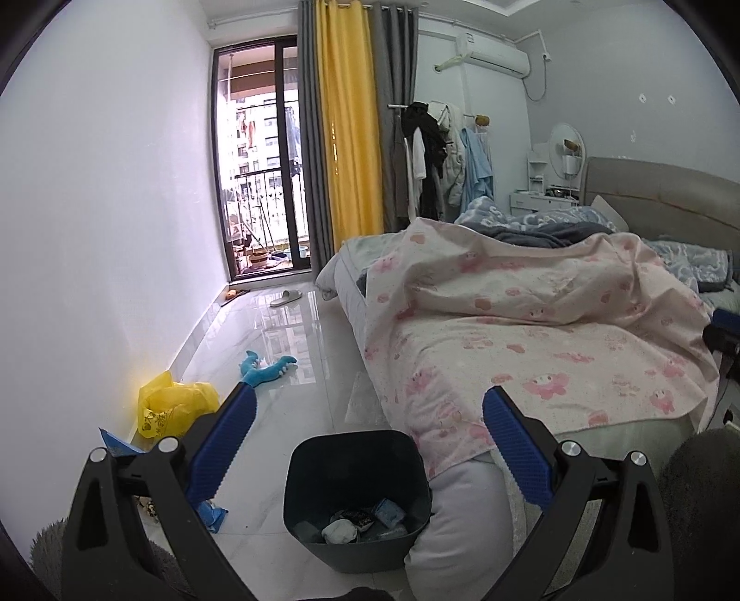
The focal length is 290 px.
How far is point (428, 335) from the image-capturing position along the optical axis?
1.592 feet

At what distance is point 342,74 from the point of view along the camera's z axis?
1.614 meters

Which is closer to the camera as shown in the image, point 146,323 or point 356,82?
point 146,323

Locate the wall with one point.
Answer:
(107, 208)

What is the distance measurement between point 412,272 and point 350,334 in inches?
36.60

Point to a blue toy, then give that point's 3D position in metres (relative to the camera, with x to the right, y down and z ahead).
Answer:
(263, 376), at (-0.427, 0.285, 1.083)

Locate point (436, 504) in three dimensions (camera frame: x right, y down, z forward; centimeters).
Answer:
(9.1, 26.5, 30.6)

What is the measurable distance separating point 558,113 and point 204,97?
121.95 inches

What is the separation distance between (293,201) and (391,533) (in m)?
2.322

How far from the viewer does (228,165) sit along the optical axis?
90.40 inches

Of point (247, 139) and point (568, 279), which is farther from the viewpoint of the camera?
point (247, 139)

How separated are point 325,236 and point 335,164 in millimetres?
545

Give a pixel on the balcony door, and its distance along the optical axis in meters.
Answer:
[265,185], 2.826 meters

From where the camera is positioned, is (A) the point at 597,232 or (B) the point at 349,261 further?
(B) the point at 349,261

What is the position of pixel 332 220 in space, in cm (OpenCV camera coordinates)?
(-26.2, -63.1, 201.0)

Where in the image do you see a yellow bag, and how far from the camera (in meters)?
(173, 407), 0.726 meters

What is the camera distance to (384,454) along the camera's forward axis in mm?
499

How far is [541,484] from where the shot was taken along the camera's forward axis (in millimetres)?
66

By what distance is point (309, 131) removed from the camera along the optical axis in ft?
5.662

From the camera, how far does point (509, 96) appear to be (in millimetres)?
2026

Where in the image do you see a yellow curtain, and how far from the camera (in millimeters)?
(351,129), 1814 millimeters

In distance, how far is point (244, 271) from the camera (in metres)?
2.631

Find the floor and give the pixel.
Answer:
(287,407)
